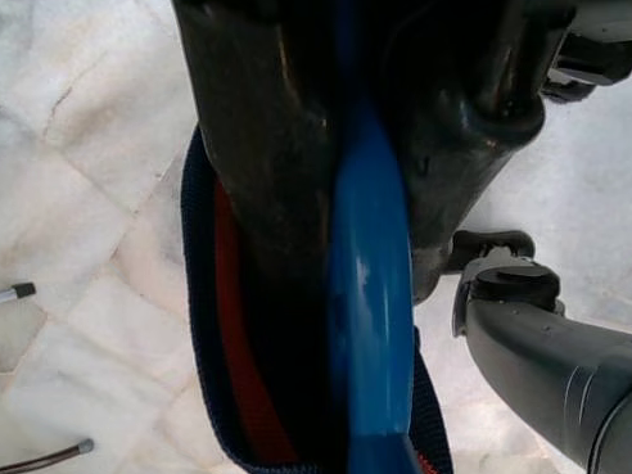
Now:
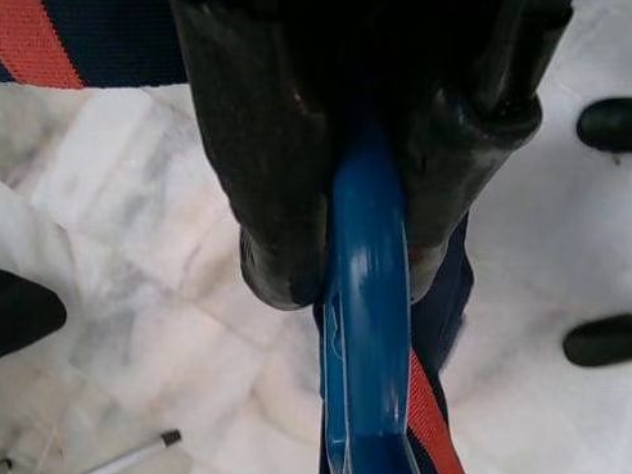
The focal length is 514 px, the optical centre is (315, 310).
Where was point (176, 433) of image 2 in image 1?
[30, 286]
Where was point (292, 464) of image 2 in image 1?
[149, 328]
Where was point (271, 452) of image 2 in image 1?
[129, 315]
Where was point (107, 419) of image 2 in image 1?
out of view
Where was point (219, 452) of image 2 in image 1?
[75, 310]
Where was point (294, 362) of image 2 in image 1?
[161, 231]
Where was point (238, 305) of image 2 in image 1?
[108, 162]
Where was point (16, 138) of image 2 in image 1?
out of view
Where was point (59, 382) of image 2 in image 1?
out of view
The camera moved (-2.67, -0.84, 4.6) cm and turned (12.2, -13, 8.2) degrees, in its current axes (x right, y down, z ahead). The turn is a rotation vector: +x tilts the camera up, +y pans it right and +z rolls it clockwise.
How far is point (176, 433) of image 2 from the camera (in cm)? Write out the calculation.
In image 1: (30, 286)
Lens distortion: small
Corrected for the turn = (30, 286) rotated by (-12.2, 13, -8.2) degrees = (171, 424)
Shift in y = 424 - 433 = -9 px, too small to triangulate
Depth: about 98.0 cm
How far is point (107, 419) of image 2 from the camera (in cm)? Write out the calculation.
In image 1: out of view, so can't triangulate
Depth: about 102.8 cm
